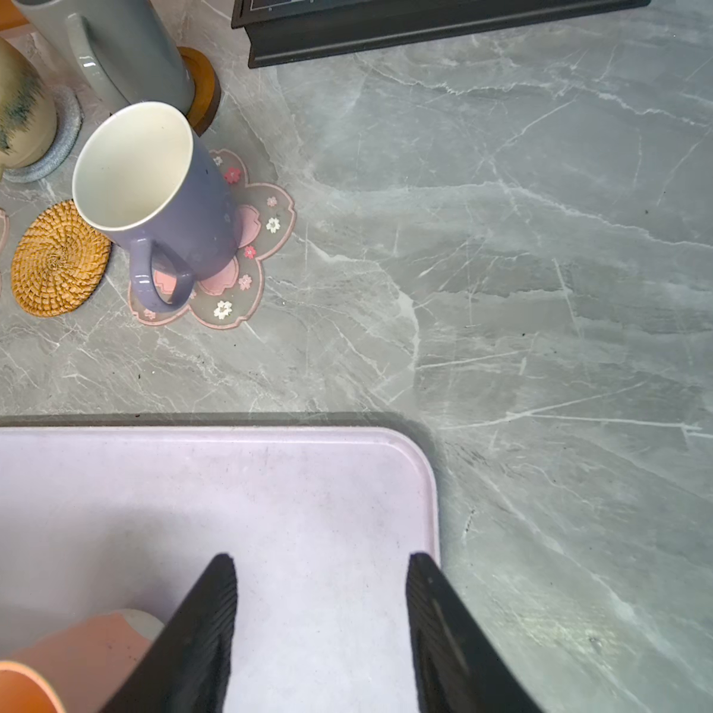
Reading the picture as a north-up map, is the lavender mug at [150, 186] further south than the tall mug at [110, 35]?
Answer: yes
Which side edge of the image is the lavender mug at [150, 186] close to, right or left?
Answer: left
